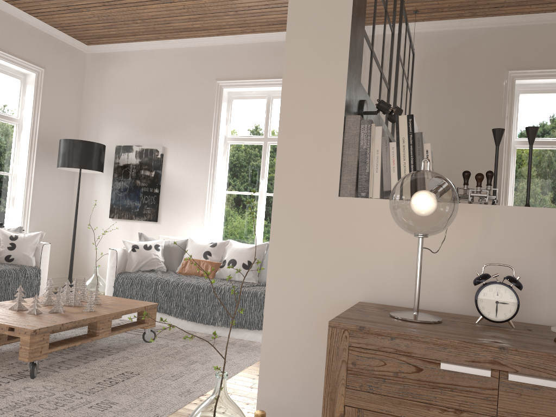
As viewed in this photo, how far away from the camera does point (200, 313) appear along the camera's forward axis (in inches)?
163

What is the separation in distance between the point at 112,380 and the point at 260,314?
4.68 feet

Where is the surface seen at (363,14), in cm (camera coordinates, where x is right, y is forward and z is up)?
(32, 178, 72)

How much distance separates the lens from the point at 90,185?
20.1 ft

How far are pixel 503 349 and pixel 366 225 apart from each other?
2.02 feet

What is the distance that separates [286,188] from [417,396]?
0.81 metres

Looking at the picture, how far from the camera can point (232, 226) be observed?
5627 mm

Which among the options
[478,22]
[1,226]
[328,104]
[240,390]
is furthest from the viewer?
[1,226]

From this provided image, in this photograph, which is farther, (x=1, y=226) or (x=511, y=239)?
(x=1, y=226)

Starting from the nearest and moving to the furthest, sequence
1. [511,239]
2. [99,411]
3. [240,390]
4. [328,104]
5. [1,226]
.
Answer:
[511,239], [328,104], [99,411], [240,390], [1,226]

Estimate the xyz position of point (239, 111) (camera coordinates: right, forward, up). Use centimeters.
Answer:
(-45, 569, 114)

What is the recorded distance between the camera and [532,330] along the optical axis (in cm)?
124

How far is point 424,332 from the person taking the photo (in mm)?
1106

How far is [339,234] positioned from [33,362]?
2.09 m

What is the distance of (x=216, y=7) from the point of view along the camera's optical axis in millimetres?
4794

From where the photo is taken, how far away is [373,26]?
2548mm

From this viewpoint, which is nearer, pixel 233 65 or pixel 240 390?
pixel 240 390

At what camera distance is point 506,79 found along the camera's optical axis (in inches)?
178

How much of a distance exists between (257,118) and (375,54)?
308cm

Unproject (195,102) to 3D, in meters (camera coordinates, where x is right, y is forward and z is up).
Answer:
(-0.97, 5.66, 1.24)

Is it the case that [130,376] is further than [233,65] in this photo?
No

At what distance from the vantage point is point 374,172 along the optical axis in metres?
1.56

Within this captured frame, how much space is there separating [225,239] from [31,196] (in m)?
2.29
